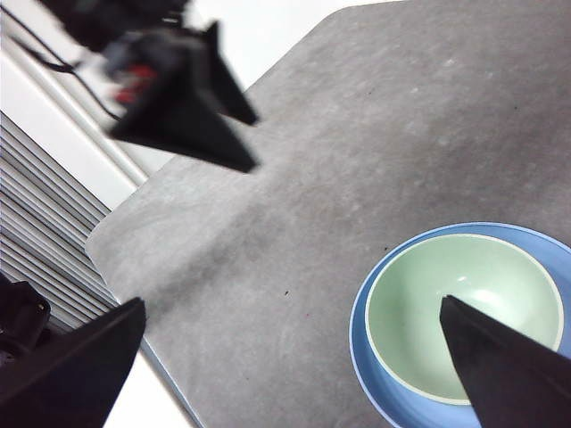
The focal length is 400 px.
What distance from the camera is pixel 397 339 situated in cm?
33.5

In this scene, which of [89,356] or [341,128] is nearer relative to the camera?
[89,356]

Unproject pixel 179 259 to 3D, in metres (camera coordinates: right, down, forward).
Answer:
(-0.164, 0.069, 0.584)

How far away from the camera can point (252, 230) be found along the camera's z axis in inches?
21.75

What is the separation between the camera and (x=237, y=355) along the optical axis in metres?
0.428

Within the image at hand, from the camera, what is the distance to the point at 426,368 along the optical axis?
0.322 meters

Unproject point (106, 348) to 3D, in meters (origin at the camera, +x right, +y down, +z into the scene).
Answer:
(-0.047, 0.034, 0.101)

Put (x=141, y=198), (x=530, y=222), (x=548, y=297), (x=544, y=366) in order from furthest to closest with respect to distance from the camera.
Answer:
(x=141, y=198)
(x=530, y=222)
(x=548, y=297)
(x=544, y=366)

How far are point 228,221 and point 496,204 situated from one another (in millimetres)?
352

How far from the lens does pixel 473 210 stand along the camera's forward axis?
41.1 centimetres

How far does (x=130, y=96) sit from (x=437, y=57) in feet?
1.759

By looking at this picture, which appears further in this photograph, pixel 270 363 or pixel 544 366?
pixel 270 363

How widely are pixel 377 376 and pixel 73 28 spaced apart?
33.0cm

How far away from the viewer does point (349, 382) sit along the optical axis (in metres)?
0.355

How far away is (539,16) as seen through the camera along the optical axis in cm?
57.0

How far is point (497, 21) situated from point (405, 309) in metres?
0.503

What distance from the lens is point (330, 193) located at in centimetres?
52.9
